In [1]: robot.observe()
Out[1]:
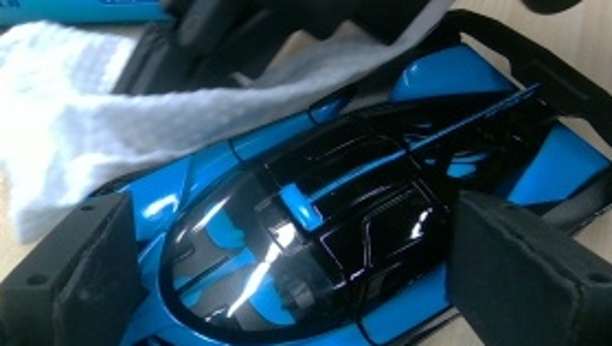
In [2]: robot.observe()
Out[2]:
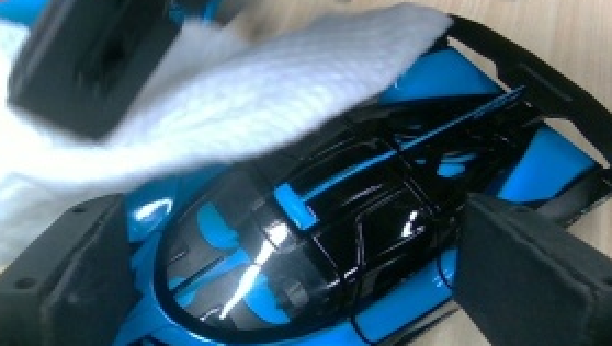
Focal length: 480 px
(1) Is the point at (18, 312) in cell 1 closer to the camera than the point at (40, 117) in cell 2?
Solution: yep
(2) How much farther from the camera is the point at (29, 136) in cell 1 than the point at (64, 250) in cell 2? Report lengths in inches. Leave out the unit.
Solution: 2.1
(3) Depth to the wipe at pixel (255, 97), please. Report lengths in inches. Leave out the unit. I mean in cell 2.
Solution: 4.1
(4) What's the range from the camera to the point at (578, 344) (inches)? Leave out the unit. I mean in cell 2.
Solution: 2.6
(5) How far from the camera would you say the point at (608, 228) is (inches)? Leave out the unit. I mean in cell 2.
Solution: 6.0
